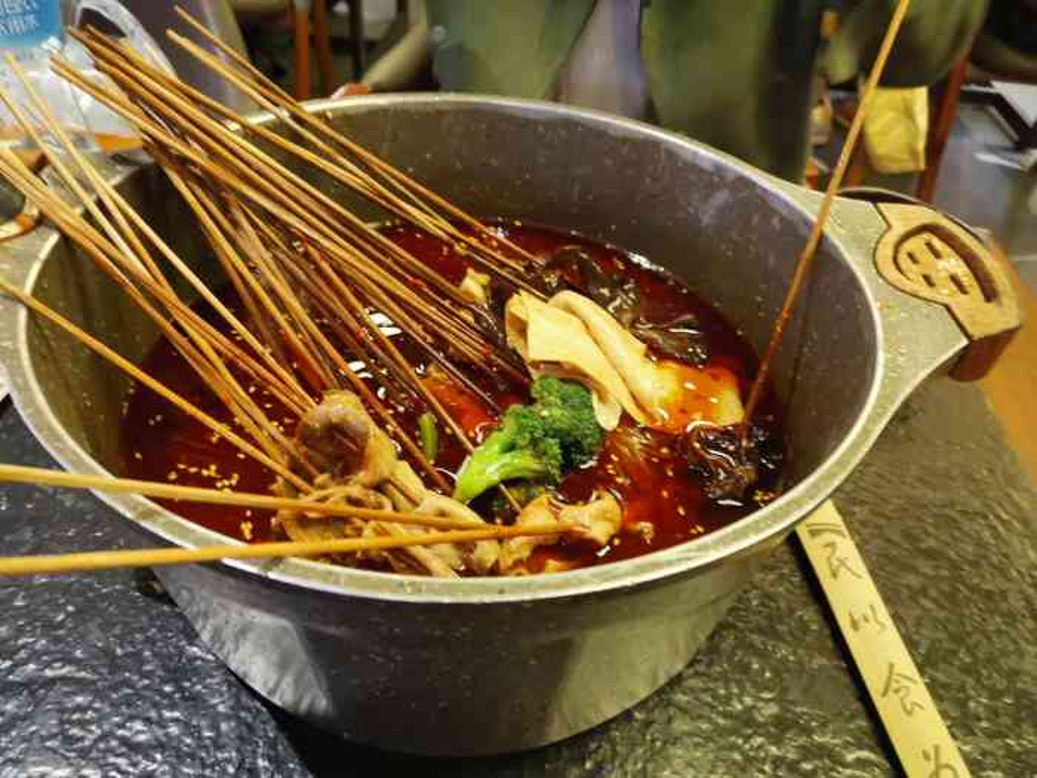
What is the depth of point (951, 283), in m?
0.298
